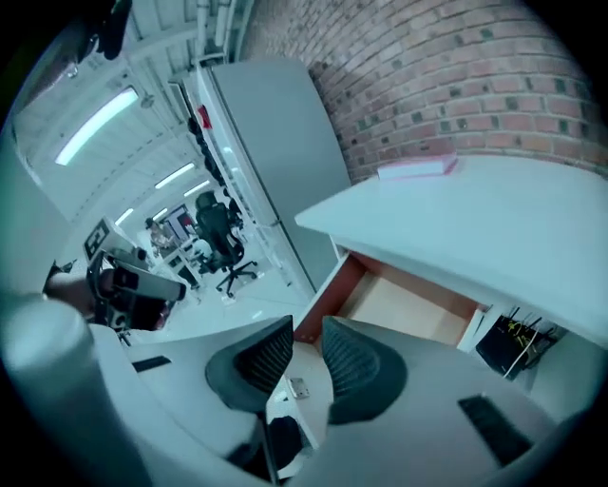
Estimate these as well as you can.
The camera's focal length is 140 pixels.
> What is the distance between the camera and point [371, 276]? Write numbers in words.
Forty centimetres
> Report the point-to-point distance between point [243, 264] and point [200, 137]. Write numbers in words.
One hundred ninety-four centimetres
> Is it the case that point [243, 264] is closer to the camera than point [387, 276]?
No
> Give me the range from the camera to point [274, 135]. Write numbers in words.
Fifty-seven centimetres
